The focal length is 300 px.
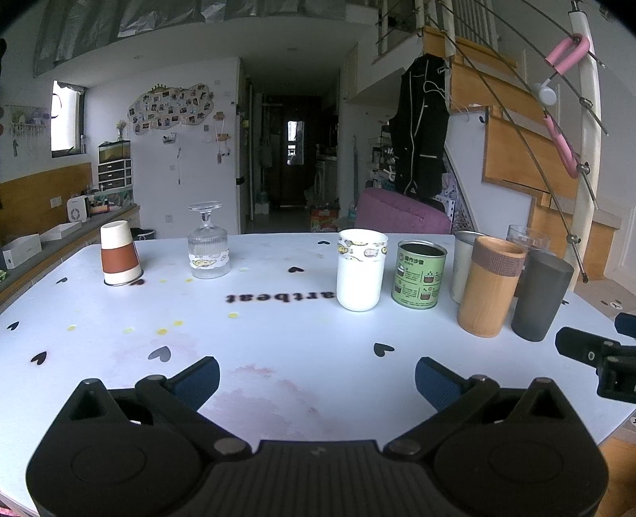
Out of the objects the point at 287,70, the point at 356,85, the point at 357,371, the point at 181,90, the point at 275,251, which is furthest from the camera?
the point at 287,70

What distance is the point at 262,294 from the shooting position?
16.38 inches

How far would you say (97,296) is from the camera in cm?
38.6

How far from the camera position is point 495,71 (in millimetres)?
736

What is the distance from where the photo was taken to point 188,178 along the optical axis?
2439 millimetres

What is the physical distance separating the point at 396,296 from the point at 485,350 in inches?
5.70

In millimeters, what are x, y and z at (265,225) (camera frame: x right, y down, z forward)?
(-606, -771, 3465)

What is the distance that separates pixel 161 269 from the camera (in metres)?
0.486

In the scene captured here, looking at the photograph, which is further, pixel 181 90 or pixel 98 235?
pixel 181 90

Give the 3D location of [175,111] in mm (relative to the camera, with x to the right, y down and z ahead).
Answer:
(-1286, -1635, 2136)

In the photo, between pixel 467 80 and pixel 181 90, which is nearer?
pixel 467 80

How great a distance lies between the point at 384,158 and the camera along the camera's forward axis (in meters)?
1.739

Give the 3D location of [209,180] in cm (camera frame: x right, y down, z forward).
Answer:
(-98.3, -100.5, 248.7)

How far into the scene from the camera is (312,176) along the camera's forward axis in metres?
4.230

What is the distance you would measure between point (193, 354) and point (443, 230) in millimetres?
897

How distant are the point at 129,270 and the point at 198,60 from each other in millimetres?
2620

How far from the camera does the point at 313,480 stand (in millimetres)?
48

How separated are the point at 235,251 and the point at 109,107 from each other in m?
2.866

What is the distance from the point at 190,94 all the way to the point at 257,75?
0.967 meters

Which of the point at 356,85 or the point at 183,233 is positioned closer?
the point at 356,85

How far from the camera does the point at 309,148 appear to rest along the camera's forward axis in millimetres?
4048

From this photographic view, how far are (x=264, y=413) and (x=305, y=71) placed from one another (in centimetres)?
335.7

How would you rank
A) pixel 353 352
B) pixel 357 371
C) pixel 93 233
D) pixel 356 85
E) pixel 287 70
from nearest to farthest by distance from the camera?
pixel 357 371 < pixel 353 352 < pixel 93 233 < pixel 356 85 < pixel 287 70
